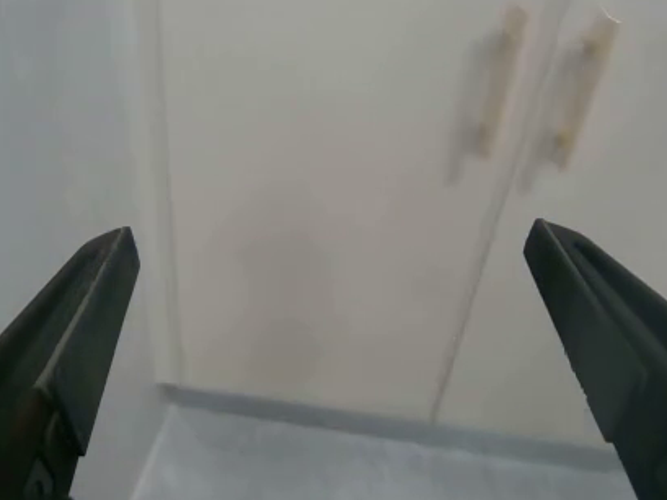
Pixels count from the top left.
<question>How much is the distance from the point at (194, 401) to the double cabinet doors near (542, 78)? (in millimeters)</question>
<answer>708 mm.</answer>
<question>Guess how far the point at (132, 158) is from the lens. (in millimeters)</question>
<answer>586 mm.</answer>
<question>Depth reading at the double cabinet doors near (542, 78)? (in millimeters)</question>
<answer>552 mm.</answer>
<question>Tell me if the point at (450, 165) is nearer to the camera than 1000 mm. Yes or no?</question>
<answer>Yes.</answer>
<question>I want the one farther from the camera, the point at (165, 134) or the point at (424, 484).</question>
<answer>The point at (424, 484).</answer>
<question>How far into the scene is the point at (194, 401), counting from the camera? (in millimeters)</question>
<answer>891 mm.</answer>
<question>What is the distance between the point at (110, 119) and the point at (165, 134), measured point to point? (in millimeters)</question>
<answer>82 mm.</answer>
